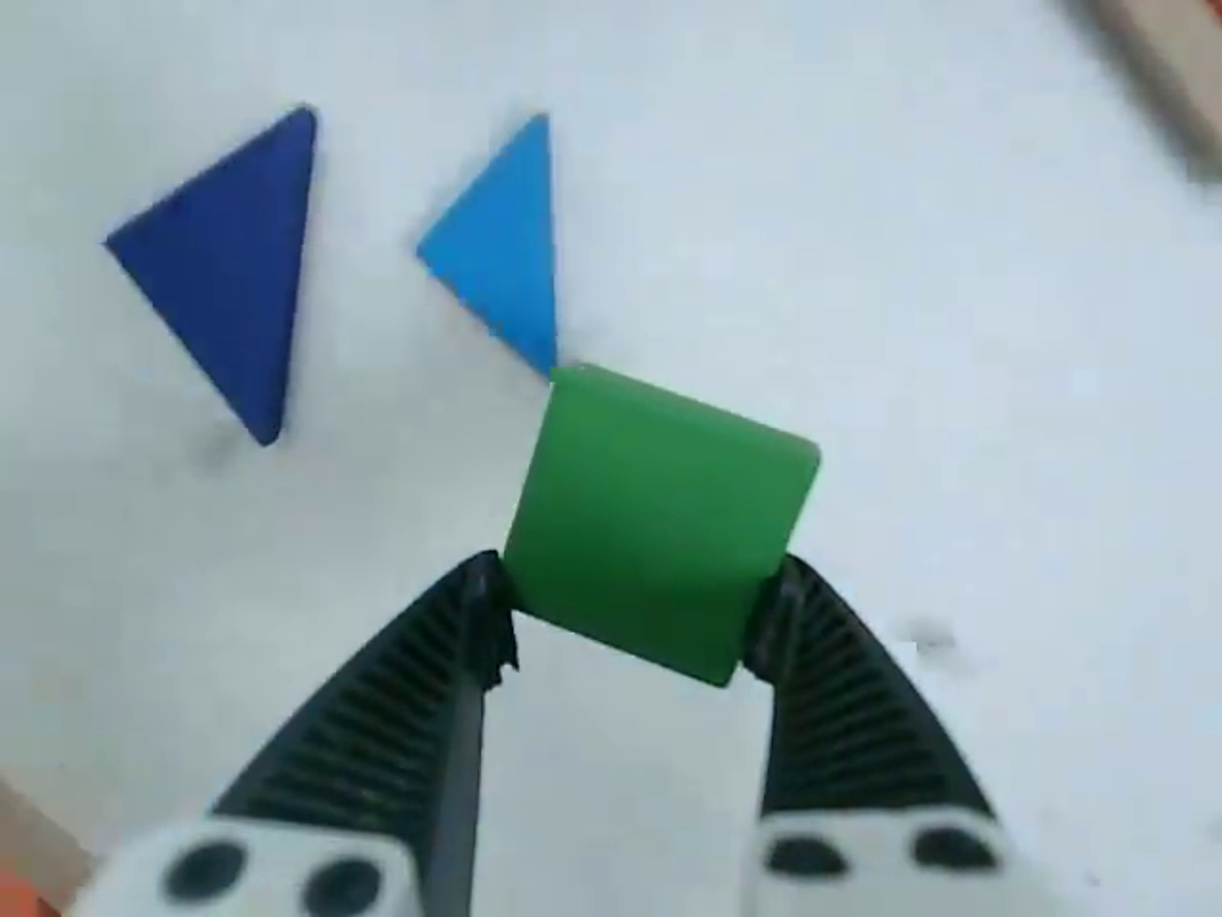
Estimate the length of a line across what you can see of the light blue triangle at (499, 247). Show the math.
True size ≈ 2.5 cm
Edges: (417, 249), (552, 246)
Size in pixels = √((552 - 417)² + (249 - 246)²) = 135 px
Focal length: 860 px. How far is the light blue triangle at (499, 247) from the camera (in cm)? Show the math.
Depth = focal length · true size / size in pixels = 860 · 2.5 / 135 = 15.9 cm
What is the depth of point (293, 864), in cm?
7.4
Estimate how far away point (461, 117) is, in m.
0.153
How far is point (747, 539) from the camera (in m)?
0.119
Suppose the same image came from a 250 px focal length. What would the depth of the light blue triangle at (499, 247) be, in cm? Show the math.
Depth = focal length · true size / size in pixels = 250 · 2.5 / 135 = 4.6 cm
